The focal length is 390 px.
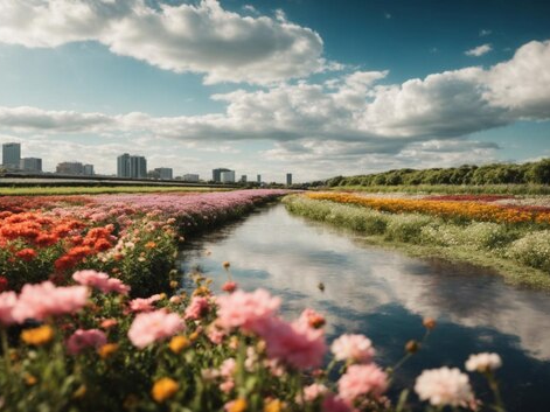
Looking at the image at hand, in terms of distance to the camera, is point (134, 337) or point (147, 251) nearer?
point (134, 337)

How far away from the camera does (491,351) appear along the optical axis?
542 cm

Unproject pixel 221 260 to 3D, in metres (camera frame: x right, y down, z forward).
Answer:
(-1.56, 1.58, 11.04)

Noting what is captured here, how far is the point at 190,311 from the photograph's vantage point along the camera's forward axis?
2.90m

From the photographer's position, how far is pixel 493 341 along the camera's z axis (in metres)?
5.73

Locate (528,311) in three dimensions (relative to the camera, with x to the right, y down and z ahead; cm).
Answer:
(430, 180, 698)

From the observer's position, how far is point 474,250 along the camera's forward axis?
39.3 ft

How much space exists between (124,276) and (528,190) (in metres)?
32.6

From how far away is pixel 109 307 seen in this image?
377 centimetres

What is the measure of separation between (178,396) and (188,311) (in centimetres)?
124

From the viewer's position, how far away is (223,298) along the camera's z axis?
2032 mm

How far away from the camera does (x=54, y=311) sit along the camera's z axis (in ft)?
5.74

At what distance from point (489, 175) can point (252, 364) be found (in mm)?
61209

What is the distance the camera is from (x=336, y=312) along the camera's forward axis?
6.71 m

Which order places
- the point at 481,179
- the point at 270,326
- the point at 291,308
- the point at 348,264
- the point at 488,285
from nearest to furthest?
the point at 270,326 < the point at 291,308 < the point at 488,285 < the point at 348,264 < the point at 481,179

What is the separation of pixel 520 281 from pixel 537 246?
190 centimetres

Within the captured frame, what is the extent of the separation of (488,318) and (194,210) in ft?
39.1

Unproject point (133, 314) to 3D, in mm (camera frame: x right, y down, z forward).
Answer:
(-1520, 1167, 4057)

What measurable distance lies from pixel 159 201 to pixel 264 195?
31.1 meters

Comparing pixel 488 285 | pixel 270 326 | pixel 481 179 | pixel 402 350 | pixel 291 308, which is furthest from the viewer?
pixel 481 179

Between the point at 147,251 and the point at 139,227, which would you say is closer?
the point at 147,251

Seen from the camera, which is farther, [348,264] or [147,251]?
[348,264]

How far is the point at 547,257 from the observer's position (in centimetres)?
978
